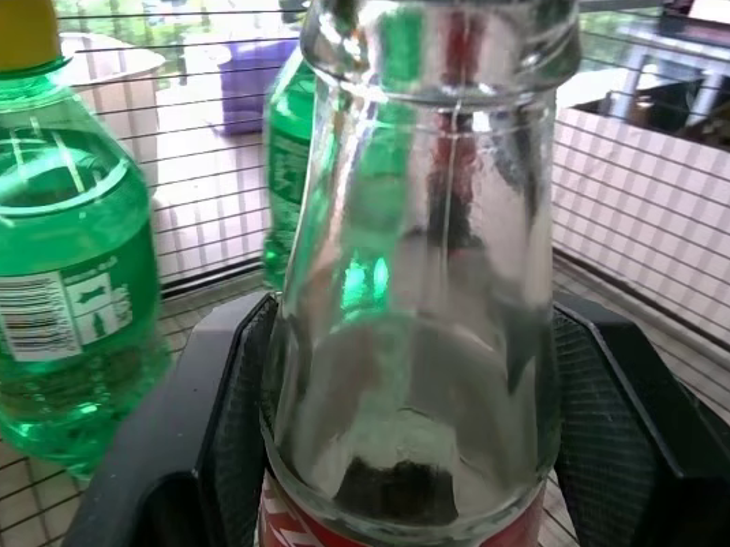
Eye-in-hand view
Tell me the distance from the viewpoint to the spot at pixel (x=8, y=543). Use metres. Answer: 0.20 m.
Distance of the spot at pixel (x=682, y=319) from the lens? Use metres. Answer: Its depth is about 0.33 m.
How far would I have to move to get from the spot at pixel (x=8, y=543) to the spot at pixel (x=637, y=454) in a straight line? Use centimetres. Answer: approx 23 cm
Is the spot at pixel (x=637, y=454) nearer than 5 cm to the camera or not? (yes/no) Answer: No.
